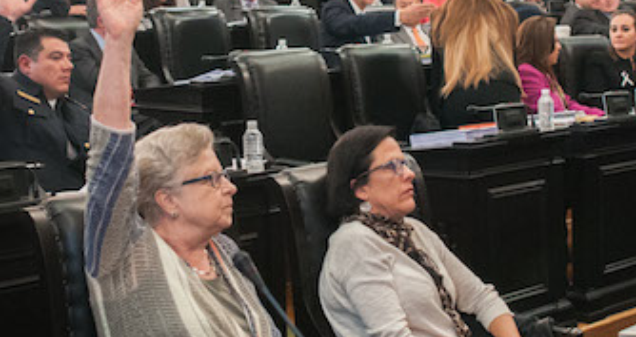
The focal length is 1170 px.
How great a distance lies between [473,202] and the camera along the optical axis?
3757 millimetres

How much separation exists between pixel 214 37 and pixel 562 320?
236cm

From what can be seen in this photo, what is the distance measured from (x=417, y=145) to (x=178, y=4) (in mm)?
3316

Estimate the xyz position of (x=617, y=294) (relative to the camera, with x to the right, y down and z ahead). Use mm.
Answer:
(1056, 441, 4175)

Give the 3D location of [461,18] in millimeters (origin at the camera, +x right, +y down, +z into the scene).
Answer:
(551, -577, 4459)

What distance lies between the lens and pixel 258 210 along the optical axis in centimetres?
344

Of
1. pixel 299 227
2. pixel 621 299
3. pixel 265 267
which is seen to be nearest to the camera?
pixel 299 227

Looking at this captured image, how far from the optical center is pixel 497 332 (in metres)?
2.78

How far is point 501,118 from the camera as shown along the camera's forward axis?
3.87m

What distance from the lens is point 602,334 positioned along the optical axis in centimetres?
408

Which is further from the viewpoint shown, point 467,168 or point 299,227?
point 467,168

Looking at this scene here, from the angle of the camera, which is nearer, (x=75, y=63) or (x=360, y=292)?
(x=360, y=292)

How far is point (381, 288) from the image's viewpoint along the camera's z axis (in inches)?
100

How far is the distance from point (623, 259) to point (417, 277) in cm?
181

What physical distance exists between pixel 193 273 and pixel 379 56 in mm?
2468

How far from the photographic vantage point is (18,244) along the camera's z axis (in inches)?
110

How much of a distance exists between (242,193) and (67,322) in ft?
4.02

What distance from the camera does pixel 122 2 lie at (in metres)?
2.24

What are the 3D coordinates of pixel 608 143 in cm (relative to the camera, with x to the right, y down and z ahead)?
(103, -9, 416)

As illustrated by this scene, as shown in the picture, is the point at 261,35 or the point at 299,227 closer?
the point at 299,227

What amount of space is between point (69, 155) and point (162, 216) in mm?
1234

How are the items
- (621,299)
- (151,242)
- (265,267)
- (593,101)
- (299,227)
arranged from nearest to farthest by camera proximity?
(151,242) < (299,227) < (265,267) < (621,299) < (593,101)

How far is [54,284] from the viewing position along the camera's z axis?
2.21 metres
